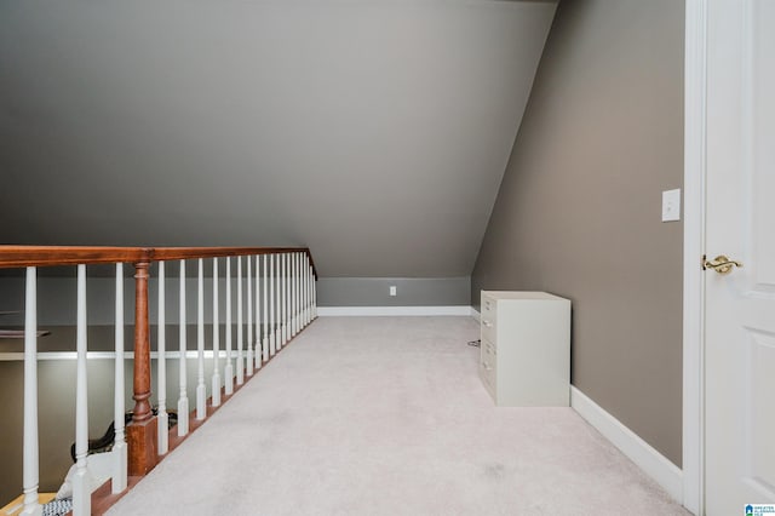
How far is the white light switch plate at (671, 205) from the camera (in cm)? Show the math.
Edges: (671, 189), (671, 221)
Actual size ≈ 11.0 cm
Apparent size = 221 - 189 = 32 px
Focal length ≈ 360 px
Depth = focal length · actual size / apparent size = 360 · 11.0 / 32 = 123.8 cm
